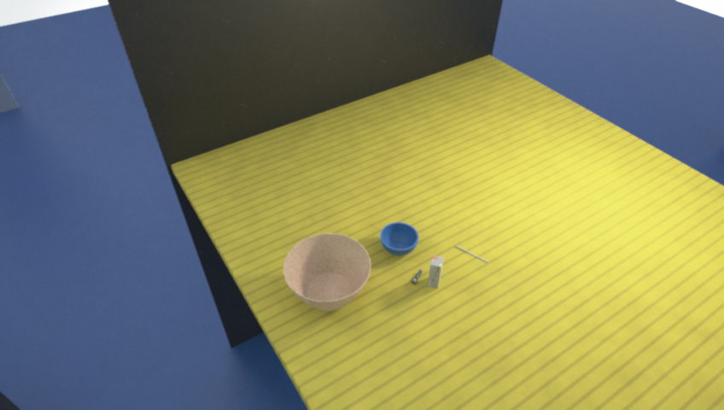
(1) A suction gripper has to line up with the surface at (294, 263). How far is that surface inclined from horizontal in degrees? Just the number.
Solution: 69
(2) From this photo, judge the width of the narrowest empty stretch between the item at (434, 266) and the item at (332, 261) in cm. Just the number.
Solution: 12.0
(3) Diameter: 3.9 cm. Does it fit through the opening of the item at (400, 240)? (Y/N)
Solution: Y
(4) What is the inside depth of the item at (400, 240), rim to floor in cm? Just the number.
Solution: 3.7
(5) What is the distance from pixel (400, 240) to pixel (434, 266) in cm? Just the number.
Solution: 15.6
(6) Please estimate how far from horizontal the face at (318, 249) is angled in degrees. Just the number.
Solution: 67
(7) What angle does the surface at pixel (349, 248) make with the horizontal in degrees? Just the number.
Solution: 70
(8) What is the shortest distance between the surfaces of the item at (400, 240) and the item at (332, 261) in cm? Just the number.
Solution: 7.5
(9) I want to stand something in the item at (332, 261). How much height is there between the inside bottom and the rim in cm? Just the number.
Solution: 8.3
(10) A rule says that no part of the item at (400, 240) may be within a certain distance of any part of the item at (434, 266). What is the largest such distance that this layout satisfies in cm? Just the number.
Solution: 6.0
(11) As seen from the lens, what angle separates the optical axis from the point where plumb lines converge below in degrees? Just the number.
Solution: 46
